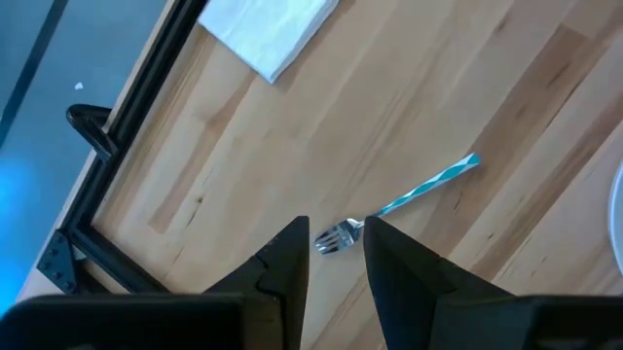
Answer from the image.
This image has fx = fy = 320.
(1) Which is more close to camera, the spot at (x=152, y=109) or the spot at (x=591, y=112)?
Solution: spot at (x=591, y=112)
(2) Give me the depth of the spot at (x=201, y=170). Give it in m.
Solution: 0.360
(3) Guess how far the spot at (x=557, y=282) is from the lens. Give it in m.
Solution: 0.288
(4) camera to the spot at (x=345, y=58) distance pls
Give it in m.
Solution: 0.321
